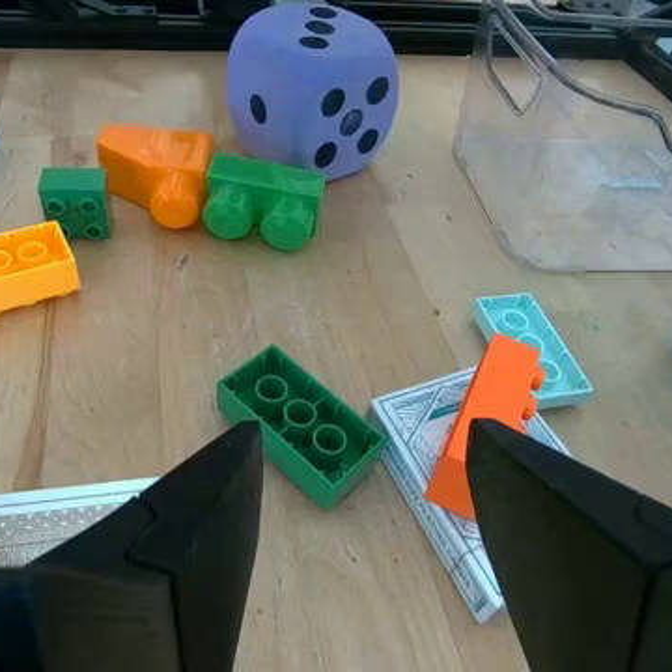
Suppose the green brick at (301, 428) gets packed so it sits right over the orange brick at (497, 383). In the photo, does the green brick at (301, 428) move right or left? Format: JSON
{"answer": "right"}
Pushing the orange brick at (497, 383) from its right side in the image, would it travel toward the middle or the edge of the photo? Format: JSON
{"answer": "the middle"}
